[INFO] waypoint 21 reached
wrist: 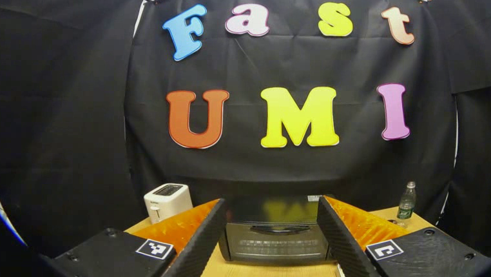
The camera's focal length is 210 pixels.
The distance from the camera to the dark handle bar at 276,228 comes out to 40.6cm.
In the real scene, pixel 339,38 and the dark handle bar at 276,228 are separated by 88.7cm, point to point.
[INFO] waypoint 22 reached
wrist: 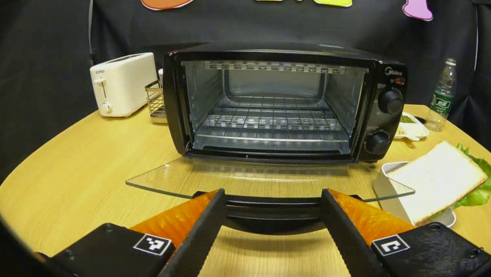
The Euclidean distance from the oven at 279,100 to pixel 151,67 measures 39.9cm.
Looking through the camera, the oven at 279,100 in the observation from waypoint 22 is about 43.6cm away.
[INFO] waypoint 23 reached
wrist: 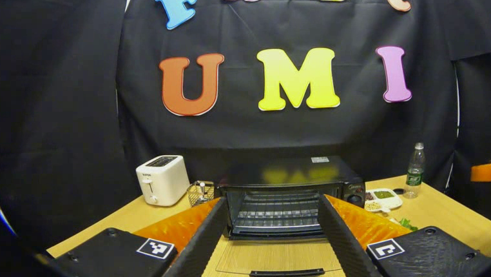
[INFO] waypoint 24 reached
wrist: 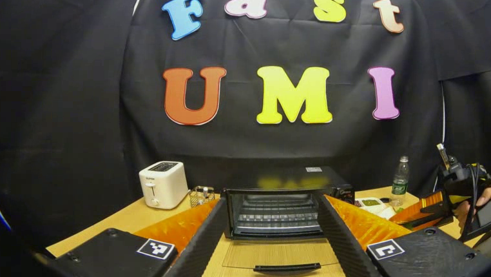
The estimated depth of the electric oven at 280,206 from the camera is 61.2cm.
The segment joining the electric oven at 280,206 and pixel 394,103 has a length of 70.9cm.
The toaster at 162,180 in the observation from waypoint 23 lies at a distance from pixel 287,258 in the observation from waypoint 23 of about 42.5cm.
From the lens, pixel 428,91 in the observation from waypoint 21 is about 64.8cm away.
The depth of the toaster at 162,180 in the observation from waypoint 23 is 58.7cm.
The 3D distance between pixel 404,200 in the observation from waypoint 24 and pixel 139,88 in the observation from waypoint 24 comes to 119.7cm.
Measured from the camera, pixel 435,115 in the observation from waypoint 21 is 64.1cm away.
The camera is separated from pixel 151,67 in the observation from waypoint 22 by 53.6cm.
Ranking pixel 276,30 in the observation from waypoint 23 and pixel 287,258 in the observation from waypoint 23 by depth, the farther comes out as pixel 276,30 in the observation from waypoint 23.
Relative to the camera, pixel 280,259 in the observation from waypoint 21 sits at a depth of 43.7cm.
